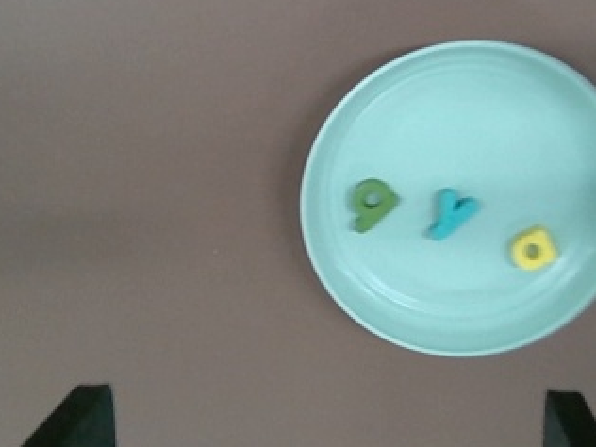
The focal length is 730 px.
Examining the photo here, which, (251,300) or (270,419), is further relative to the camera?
(270,419)

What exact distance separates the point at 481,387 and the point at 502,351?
30 millimetres

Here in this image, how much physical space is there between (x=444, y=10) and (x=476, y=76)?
43mm

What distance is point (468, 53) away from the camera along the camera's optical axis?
39.9 centimetres

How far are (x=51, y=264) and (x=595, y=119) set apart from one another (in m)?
0.351

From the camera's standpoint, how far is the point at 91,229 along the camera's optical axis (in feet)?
1.582

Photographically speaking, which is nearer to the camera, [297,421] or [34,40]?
[34,40]

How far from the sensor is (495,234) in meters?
0.452

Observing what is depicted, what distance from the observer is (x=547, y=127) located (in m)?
0.418

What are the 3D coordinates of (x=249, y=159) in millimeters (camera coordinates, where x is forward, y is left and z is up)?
(454, 29, 40)

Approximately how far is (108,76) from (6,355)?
8.19 inches

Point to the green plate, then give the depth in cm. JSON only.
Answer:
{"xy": [470, 91], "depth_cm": 41.5}

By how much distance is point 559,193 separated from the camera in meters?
0.436

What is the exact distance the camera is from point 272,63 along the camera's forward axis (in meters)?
0.430

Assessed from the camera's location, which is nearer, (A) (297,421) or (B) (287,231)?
(B) (287,231)

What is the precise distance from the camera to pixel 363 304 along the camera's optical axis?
18.35 inches

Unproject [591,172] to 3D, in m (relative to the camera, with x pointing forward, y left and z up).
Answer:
(0.423, -0.177, 0.030)

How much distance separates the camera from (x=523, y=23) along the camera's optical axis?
405 mm
